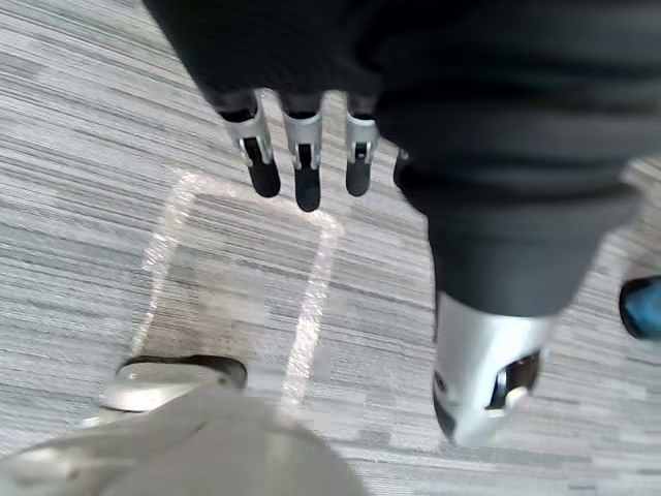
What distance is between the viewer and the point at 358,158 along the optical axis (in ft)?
0.52

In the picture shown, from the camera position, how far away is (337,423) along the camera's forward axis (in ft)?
1.85

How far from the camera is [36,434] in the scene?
0.43 m

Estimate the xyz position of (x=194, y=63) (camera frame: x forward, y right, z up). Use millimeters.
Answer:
(70, -33, 44)

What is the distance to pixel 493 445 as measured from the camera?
2.183 feet

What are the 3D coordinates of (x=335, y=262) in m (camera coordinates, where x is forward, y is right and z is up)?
(0.608, -0.009, -0.010)

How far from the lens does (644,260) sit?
92.9 cm

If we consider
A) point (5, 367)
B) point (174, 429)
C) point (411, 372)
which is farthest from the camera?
point (411, 372)

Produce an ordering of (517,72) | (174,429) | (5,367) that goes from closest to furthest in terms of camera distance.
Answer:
(517,72) < (174,429) < (5,367)

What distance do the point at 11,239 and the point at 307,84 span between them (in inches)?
24.17

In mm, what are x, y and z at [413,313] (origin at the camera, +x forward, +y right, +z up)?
(646, 153, -116)

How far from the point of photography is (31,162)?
0.48 meters

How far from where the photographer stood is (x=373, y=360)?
604 millimetres

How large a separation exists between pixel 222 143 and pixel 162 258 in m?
0.23

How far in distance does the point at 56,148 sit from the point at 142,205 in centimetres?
15.0

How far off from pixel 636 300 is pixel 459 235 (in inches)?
41.39

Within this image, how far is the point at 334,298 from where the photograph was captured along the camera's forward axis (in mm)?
596

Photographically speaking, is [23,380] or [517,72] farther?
[23,380]

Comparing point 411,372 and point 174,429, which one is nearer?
point 174,429

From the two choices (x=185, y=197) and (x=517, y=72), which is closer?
(x=517, y=72)

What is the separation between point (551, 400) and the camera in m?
0.73

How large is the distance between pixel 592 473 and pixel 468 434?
984mm

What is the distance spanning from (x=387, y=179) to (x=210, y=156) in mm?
357
